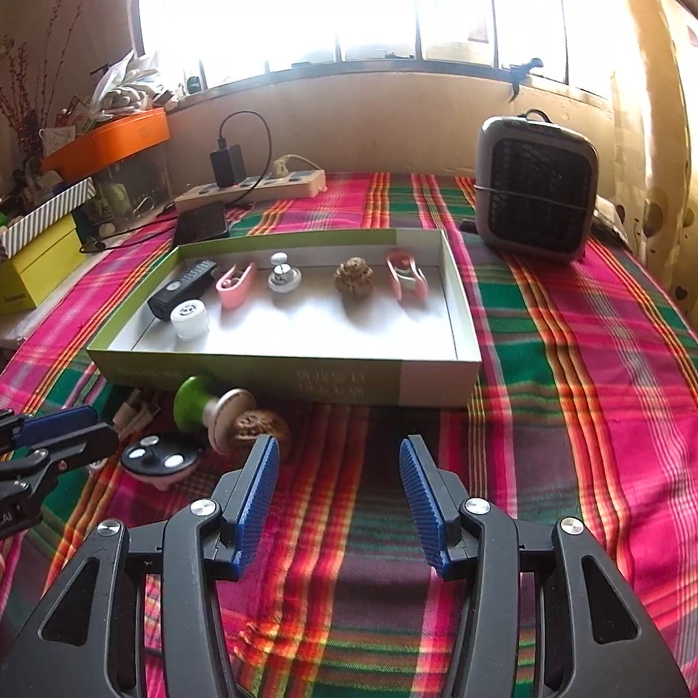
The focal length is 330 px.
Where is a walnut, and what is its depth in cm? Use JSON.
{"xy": [355, 282], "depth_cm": 22.3}
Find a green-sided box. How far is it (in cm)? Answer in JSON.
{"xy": [313, 342], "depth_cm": 21.3}
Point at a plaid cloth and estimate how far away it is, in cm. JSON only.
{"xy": [600, 413], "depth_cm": 14.9}
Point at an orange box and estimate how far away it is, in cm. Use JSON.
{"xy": [125, 137], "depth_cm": 38.9}
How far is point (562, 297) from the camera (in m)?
0.229
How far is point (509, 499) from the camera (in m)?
0.128
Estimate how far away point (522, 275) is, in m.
0.251
